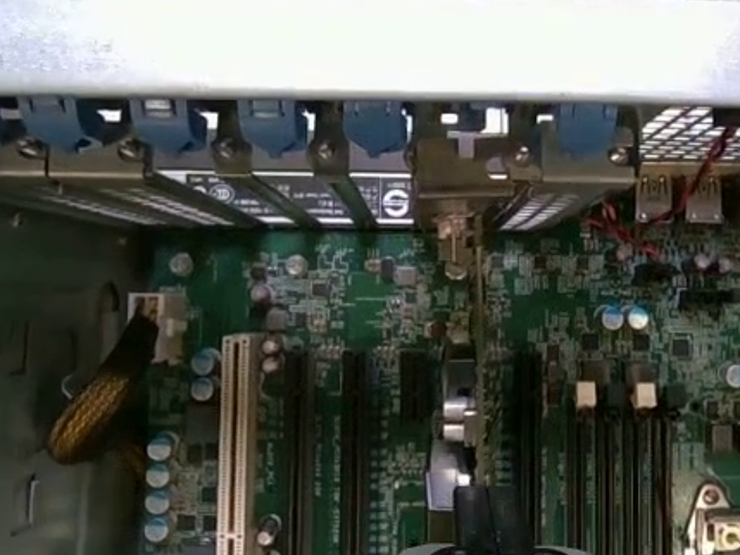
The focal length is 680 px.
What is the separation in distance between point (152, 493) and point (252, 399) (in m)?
0.047

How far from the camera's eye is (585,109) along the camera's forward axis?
0.124 metres

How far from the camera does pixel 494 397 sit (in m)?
0.246

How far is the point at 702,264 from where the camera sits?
0.752 feet

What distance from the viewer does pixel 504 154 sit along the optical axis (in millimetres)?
139

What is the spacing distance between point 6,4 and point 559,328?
0.197 meters

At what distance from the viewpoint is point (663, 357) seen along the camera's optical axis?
24.2 centimetres

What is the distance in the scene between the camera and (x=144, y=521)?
0.815 ft

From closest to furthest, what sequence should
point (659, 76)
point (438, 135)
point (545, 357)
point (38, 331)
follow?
point (659, 76) < point (438, 135) < point (38, 331) < point (545, 357)

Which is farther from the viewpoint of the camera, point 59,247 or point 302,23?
point 59,247

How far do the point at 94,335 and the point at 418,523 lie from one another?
128 mm

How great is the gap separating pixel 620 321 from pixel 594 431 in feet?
0.135

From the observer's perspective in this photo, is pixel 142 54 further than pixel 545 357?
No

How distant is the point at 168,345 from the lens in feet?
0.788

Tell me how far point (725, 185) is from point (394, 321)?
0.420 ft

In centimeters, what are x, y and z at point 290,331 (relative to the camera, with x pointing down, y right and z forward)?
(2.0, -2.8, 25.3)

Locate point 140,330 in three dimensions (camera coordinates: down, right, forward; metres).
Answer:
(0.015, -0.067, 0.206)

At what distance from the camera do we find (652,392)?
22.4 centimetres

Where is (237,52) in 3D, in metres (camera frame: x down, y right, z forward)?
(-0.033, -0.020, 0.101)

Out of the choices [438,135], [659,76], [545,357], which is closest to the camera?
[659,76]

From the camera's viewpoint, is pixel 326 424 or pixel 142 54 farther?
pixel 326 424

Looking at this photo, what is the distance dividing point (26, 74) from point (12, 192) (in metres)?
0.066

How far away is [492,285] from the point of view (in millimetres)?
248
